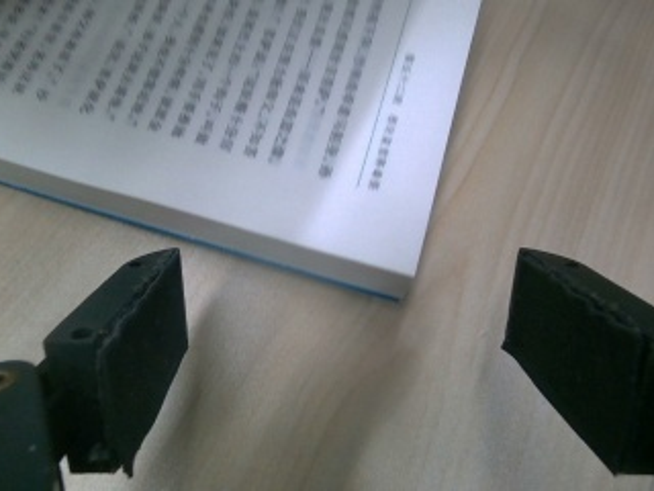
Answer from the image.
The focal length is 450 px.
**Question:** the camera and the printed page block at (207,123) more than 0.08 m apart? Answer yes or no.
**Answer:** yes

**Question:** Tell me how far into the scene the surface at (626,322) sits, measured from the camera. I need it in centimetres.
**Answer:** 6.5 cm

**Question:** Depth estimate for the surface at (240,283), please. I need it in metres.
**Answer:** 0.130 m

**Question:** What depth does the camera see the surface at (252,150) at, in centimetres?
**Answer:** 14.0 cm

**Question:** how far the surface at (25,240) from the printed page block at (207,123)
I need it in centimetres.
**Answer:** 6.5 cm

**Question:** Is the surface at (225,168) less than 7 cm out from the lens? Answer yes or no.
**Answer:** no

